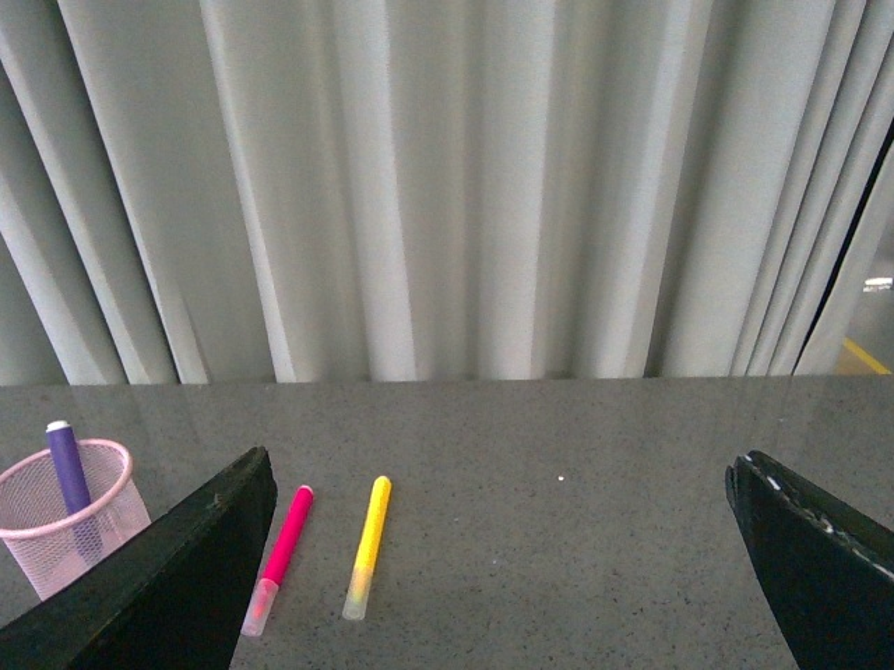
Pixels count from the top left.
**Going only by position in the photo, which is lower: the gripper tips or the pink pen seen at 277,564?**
The pink pen seen at 277,564.

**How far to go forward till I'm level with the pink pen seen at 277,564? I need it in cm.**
20 cm.

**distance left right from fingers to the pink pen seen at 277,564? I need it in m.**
Left by 0.14 m.

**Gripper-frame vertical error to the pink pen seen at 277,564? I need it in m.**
Down by 0.28 m.

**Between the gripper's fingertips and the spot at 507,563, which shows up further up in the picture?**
The gripper's fingertips.

